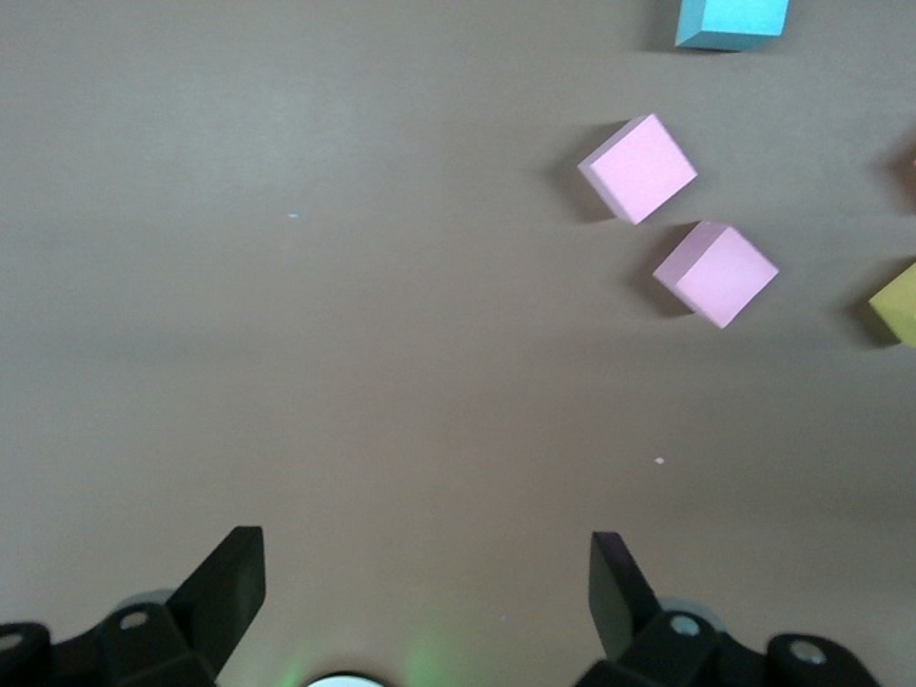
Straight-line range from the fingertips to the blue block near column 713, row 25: 16.9 inches.
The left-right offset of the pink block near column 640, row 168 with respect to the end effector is 5.8 inches right.
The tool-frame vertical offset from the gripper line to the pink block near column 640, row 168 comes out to 7.1 inches up.
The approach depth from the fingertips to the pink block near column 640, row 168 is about 11.2 inches.
